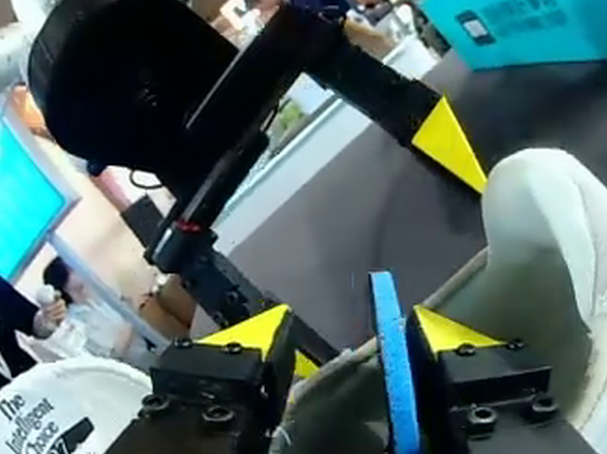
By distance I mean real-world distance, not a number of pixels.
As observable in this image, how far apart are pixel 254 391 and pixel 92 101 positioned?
0.10 metres

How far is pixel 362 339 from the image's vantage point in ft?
0.97

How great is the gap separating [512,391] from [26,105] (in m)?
5.17

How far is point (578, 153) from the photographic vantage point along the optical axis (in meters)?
0.24

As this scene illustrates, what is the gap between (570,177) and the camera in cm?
7.5

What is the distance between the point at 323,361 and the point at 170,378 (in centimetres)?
7.7

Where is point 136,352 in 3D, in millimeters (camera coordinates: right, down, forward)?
(-871, 674, 1847)

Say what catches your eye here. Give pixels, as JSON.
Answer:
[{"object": "dark blue insole", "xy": [393, 406]}]

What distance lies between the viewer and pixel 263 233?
77.5 centimetres

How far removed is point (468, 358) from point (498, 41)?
478 mm

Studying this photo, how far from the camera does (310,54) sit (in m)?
0.15

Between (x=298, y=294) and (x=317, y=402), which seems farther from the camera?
(x=298, y=294)

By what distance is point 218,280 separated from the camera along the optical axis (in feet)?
0.54

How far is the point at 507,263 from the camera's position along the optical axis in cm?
10.4

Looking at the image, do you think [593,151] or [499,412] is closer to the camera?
[499,412]

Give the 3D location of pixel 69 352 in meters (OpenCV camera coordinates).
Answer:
(-0.977, 0.555, 1.371)

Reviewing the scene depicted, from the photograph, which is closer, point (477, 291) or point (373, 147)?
point (477, 291)

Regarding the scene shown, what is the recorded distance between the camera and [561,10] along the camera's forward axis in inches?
10.75
